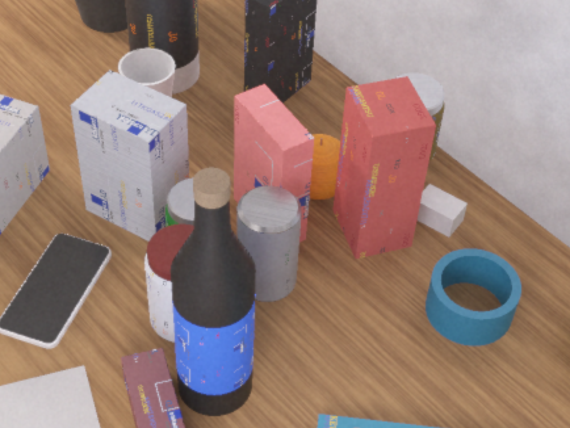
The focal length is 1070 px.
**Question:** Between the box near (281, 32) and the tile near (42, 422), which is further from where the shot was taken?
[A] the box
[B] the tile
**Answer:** A

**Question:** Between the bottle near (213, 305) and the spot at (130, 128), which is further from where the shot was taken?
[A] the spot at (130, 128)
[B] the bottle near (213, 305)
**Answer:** A

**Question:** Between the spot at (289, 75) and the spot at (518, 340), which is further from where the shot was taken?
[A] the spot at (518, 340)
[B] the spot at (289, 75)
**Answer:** B

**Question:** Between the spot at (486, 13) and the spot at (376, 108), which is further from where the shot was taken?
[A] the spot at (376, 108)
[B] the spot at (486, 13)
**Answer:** B

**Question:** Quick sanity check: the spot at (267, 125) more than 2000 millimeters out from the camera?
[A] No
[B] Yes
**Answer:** A

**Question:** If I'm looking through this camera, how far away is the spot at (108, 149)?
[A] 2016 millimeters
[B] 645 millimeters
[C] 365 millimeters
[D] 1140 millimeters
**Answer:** D

